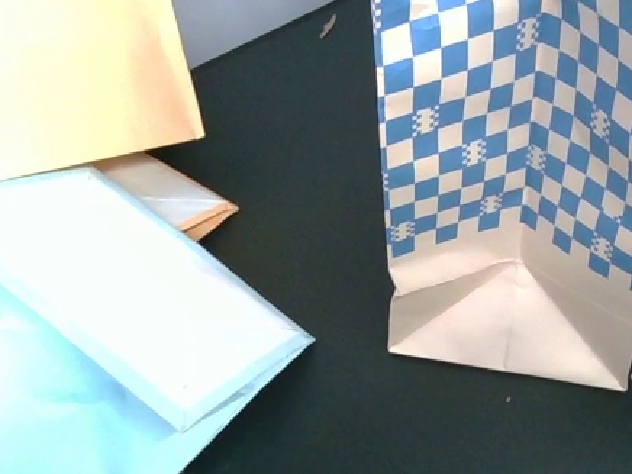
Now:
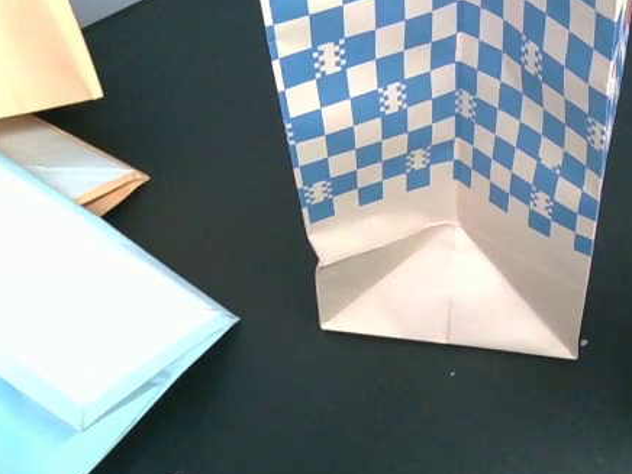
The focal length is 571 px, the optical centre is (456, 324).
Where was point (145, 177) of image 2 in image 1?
[235, 208]
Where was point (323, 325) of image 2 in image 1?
[391, 348]
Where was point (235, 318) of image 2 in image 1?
[311, 338]
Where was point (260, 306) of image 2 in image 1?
[334, 329]
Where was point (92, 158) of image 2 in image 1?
[191, 190]
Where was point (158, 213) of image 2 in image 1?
[246, 240]
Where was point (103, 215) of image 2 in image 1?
[199, 240]
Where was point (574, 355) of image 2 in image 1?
[624, 388]
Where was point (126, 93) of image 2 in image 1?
[224, 129]
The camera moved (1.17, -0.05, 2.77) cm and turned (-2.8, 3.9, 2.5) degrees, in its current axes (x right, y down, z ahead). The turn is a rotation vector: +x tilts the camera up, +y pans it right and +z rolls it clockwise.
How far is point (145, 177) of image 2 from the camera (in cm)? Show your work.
Same point in image 1: (235, 208)
Lens distortion: small
With the camera's turn undone = (235, 208) rotated by (2.8, -3.9, -2.5) degrees = (181, 186)
Parallax in x = 181 - 145 = 36 px
Pixels from centre = 181 - 456 = -275 px
Depth = (focal length * move right - pixels from centre * move ahead) / parallax = (571 * 1.17 - (-275) * 2.77) / 36 = (668.07 - (-761.75)) / 36 = 1429.82 / 36 = 39.7 cm
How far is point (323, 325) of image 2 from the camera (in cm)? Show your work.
Same point in image 1: (391, 348)
Lens distortion: small
With the camera's turn undone = (391, 348) rotated by (2.8, -3.9, -2.5) degrees = (352, 324)
Parallax in x = 352 - 323 = 29 px
Pixels from centre = 352 - 456 = -104 px
Depth = (focal length * move right - pixels from centre * move ahead) / parallax = (571 * 1.17 - (-104) * 2.77) / 29 = (668.07 - (-288.08)) / 29 = 956.15 / 29 = 33.0 cm
